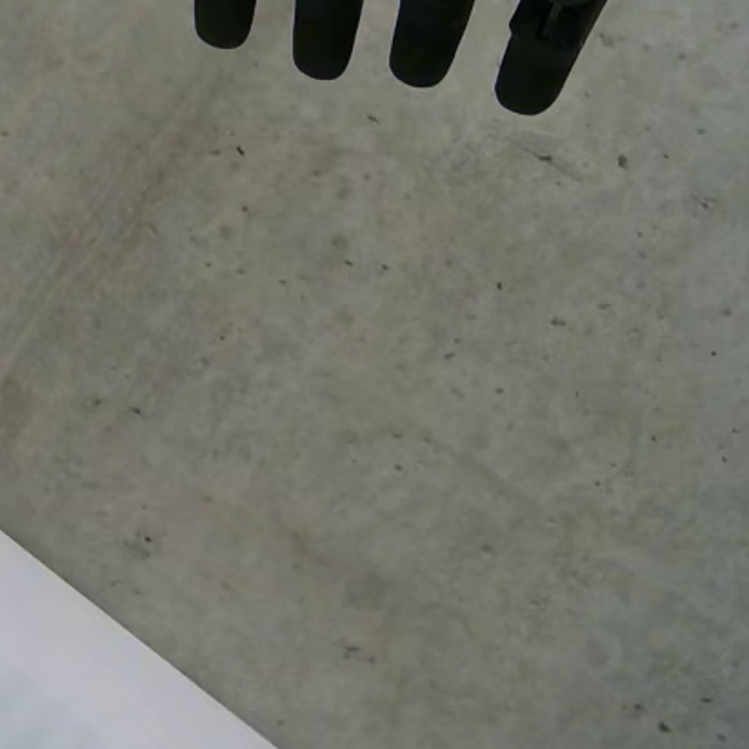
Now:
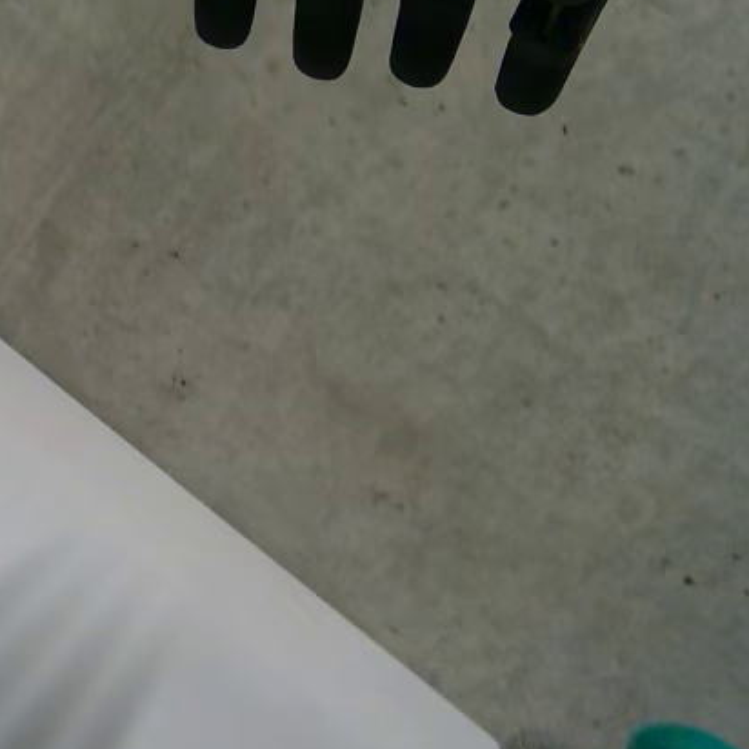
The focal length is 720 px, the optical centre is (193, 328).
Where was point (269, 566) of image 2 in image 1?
[243, 731]
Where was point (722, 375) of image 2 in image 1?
[668, 515]
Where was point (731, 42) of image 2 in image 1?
[637, 207]
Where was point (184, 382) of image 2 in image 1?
[149, 539]
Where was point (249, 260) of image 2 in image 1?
[210, 415]
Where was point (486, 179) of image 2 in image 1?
[430, 332]
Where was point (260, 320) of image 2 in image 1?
[223, 474]
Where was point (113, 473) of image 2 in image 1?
[79, 642]
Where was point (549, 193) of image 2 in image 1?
[490, 345]
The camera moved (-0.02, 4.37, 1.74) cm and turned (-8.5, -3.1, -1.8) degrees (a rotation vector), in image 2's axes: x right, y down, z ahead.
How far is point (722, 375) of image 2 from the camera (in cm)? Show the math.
Same point in image 1: (668, 515)
Lens distortion: too large to triangulate
Depth by eye ≈ 57.1 cm
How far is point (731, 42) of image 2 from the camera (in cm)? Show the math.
Same point in image 1: (637, 207)
Lens distortion: too large to triangulate
Depth by eye ≈ 55.5 cm
